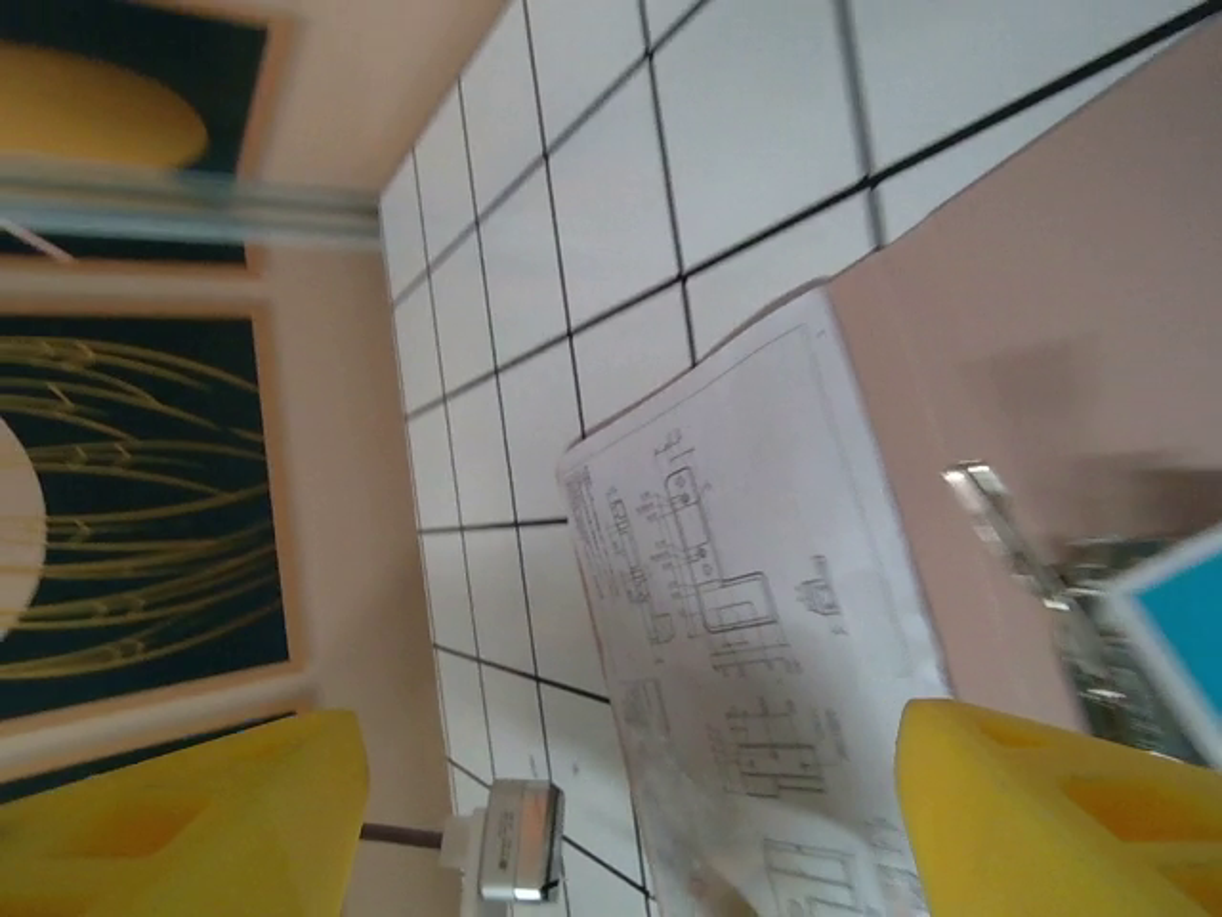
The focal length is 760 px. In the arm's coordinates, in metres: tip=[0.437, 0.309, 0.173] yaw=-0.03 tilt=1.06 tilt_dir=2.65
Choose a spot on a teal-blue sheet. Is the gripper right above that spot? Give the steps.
Teal-blue sheet: at (1175, 621)
Where the gripper would land: (1161, 587)
Gap right in the picture ≈ 0.002 m
Gap up in the picture ≈ -0.008 m
Picture right, in the arm's axes = (cos(yaw), sin(yaw)) = (cos(-0.03), sin(-0.03)) = (1.000, -0.030)
Picture up, in the arm's axes = (-sin(yaw), cos(yaw)) = (0.030, 1.000)
Move = gap right × picture right + gap up × picture up = 0.002 × (1.000, -0.030) + (-0.008) × (0.030, 1.000) = (0.002, -0.008) m
New position = tip + move = (0.437, 0.309) + (0.002, -0.008) = (0.439, 0.301) m
Length of the move = √(0.002² + (-0.008)²) = 0.008 m
Lined up (within 0.02 m)? 0.008 < 0.02, so yes
